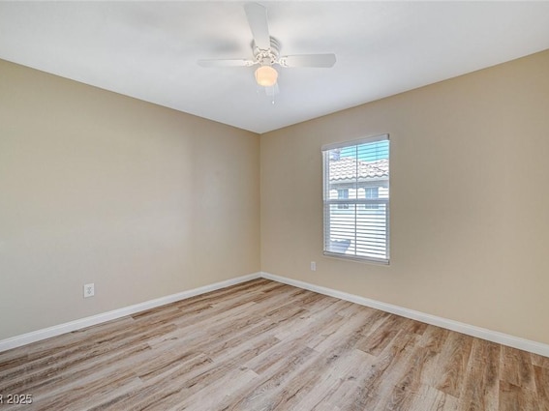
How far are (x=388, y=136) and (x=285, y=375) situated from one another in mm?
2539

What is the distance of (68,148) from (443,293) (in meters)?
3.94

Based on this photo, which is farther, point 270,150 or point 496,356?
point 270,150

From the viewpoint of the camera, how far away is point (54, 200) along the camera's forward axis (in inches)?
98.8

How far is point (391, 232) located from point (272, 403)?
6.65 ft

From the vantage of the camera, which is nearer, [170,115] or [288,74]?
[288,74]

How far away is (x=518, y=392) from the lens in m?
1.56

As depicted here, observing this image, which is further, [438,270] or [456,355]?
[438,270]

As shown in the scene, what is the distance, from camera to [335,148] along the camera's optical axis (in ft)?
10.9

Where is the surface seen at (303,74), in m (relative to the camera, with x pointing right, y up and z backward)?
(0.28, 1.24, -2.39)

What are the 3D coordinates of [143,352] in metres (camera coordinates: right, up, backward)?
(-1.08, -1.23, -2.19)

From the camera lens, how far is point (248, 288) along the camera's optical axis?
148 inches

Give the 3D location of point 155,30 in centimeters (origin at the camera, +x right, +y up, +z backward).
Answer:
(-84, 125, -185)

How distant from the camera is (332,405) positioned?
60.5 inches

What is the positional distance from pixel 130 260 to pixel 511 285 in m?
3.75

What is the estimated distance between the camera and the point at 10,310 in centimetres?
229

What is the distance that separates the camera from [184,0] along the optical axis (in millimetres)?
1571

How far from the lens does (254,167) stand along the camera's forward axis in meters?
4.27

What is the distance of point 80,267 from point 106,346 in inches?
33.5

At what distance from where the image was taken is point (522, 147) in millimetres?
1991

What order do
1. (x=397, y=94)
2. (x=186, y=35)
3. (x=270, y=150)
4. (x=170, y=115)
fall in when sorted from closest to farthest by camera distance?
1. (x=186, y=35)
2. (x=397, y=94)
3. (x=170, y=115)
4. (x=270, y=150)

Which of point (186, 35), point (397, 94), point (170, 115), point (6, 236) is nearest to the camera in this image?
point (186, 35)

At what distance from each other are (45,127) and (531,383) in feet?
14.4
